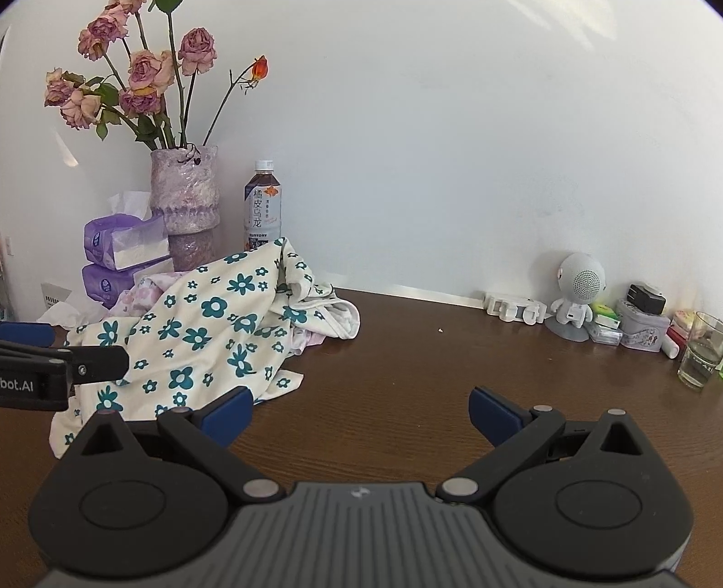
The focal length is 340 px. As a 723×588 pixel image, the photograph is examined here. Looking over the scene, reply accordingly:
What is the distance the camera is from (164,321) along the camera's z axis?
32.3cm

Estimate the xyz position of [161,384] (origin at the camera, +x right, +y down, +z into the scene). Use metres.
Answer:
(-0.186, 0.082, 0.268)

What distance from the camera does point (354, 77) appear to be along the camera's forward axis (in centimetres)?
47.3

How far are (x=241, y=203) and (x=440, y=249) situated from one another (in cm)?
36.2

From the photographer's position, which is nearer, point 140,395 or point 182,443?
point 182,443

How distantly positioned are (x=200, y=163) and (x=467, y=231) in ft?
1.484

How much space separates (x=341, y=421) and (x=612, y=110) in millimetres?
618

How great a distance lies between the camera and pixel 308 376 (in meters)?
0.352

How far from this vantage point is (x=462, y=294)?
56.6 centimetres

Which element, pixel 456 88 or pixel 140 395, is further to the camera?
pixel 456 88

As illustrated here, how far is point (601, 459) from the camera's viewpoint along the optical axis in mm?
53

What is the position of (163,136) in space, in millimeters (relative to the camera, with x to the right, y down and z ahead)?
(-322, -258, 442)

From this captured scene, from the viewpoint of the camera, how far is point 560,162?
1.481 feet

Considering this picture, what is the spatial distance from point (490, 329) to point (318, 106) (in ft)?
1.478

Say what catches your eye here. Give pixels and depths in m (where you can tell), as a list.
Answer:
- brown table (431, 363): 0.391 m
- glass (704, 349)
- pale pink floral garment (144, 290): 0.345 m

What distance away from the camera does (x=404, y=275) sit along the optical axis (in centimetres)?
57.6

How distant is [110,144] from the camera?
23.92 inches

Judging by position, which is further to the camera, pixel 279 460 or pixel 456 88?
pixel 456 88
